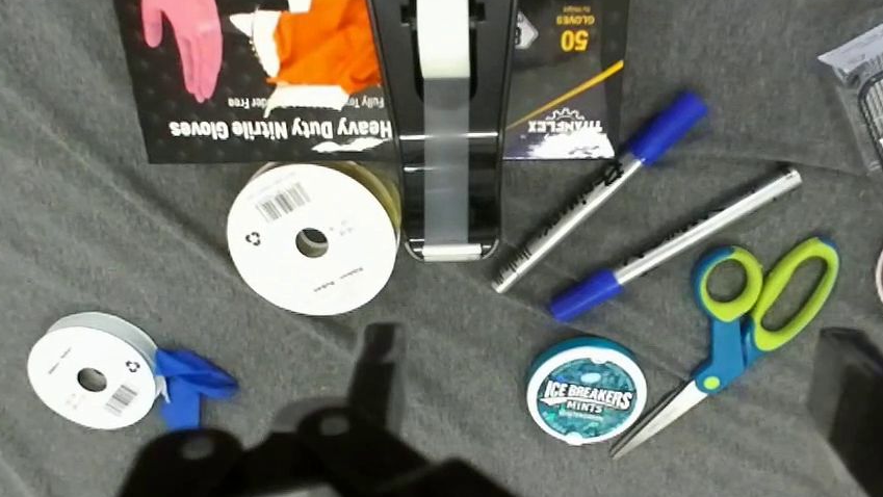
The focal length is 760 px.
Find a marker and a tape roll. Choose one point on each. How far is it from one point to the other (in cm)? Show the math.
Marker: pixel (666, 129), depth ~ 42.3 cm
Tape roll: pixel (310, 230), depth ~ 46.9 cm
Offset across the image ~ 21.4 cm
Depth offset = 46.9 - 42.3 = 4.6 cm
Distance = sqrt(offset across the image**2 + depth offset**2) = sqrt(21.4**2 + 4.6**2) = 21.9 cm
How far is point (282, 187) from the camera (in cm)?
43.8
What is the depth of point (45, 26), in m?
0.415
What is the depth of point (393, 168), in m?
0.449
